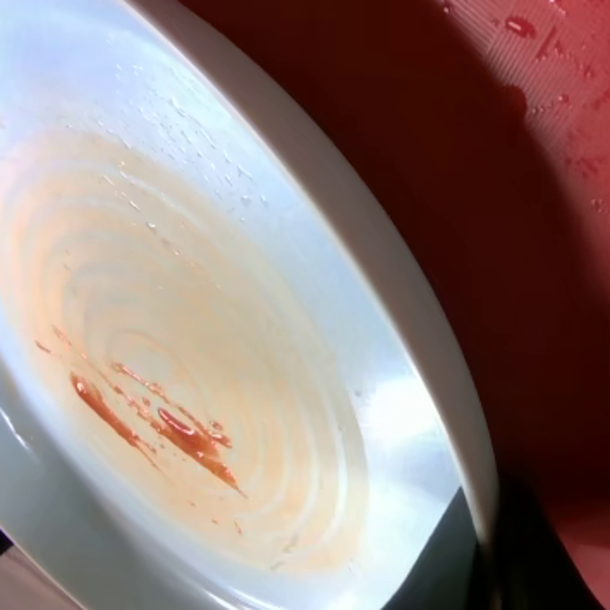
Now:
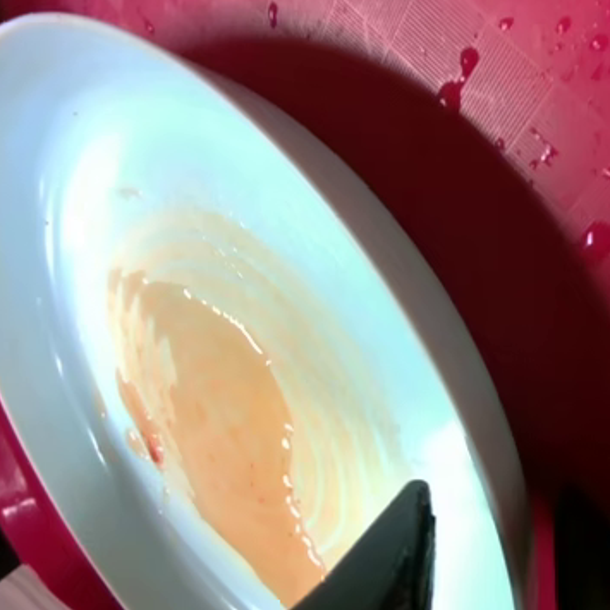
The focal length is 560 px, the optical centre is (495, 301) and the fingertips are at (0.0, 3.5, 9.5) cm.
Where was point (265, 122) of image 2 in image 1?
[151, 8]
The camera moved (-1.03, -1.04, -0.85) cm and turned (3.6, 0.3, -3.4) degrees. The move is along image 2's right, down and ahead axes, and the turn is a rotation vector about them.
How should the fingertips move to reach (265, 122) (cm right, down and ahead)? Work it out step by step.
Same point in image 1: (151, 8)
Lens distortion: small
Without the rotation = (151, 8) rotated by (-3.6, -0.3, 3.4) degrees = (174, 31)
Shift in x = 174 - 265 = -91 px
Pixels from centre = 174 - 495 = -321 px
Depth = (focal length * move right - pixels from centre * move ahead) / shift = (560 * (-1.03) - (-321) * (-0.85)) / (-91) = (-576.8 - 272.85) / (-91) = -849.65 / (-91) = 9.3 cm
Right of the camera = (x - centre x) * depth / focal length = (265 - 495) * 9.3 / 560 = -3.8 cm
Down from the camera = (y - centre y) * depth / focal length = (122 - 301) * 9.3 / 560 = -3.0 cm
Offset = (right, down, depth) - fingertips = (-3.8, -3.0, 9.3) - (0.0, 3.5, 9.5) = (-3.8, -6.5, -0.2) cm
Between the fingers? no
